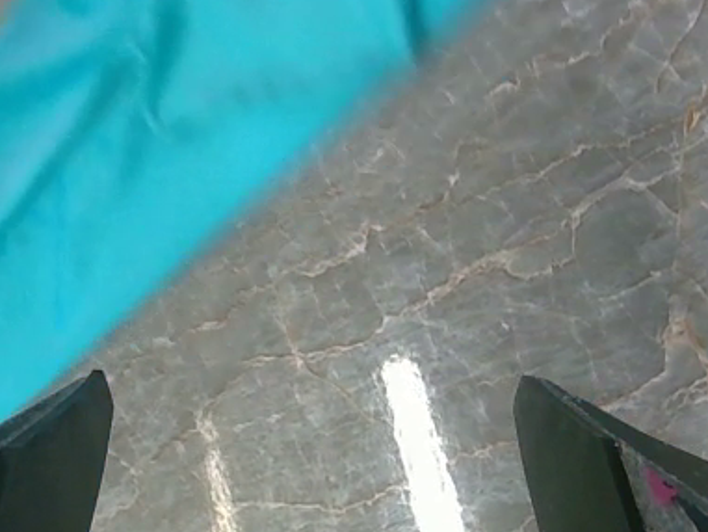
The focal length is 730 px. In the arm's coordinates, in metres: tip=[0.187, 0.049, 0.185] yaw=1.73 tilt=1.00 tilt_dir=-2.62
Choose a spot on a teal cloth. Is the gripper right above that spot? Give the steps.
Teal cloth: pixel (218, 4)
Where the gripper would land: (518, 352)
Gap right in the image ~ -0.145 m
Gap up in the image ~ 0.174 m
Image right, in the arm's axes = (cos(yaw), sin(yaw)) = (cos(1.73), sin(1.73)) = (-0.159, 0.987)
Image up, in the arm's axes = (-sin(yaw), cos(yaw)) = (-0.987, -0.159)
Move = gap right * image right + gap up * image up = -0.145 * (-0.159, 0.987) + 0.174 * (-0.987, -0.159) = (-0.149, -0.171) m
Goal = tip + move = (0.187, 0.049) + (-0.149, -0.171) = (0.038, -0.122) m
Length of the move = sqrt((-0.149)**2 + (-0.171)**2) = 0.227 m
Lined up (within 0.02 m)? 0.227 >= 0.02, so no
